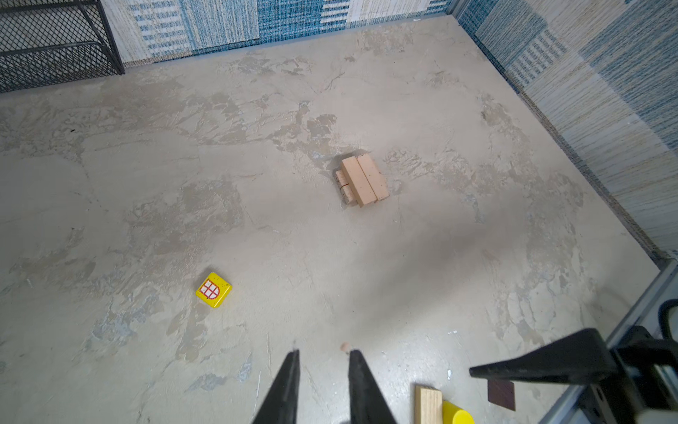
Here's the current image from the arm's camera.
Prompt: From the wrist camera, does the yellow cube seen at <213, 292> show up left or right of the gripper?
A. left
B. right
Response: A. left

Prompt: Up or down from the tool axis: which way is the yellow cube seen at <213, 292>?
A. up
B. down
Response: B. down

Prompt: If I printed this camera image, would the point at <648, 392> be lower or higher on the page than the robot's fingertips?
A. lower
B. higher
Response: A. lower

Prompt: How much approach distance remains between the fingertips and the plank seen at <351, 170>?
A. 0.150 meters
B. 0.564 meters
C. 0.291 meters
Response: C. 0.291 meters

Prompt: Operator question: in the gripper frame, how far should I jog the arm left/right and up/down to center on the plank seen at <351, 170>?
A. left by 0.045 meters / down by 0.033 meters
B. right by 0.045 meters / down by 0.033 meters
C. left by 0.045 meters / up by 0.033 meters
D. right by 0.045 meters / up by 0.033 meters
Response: B. right by 0.045 meters / down by 0.033 meters

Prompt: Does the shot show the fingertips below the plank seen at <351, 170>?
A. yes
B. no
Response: A. yes

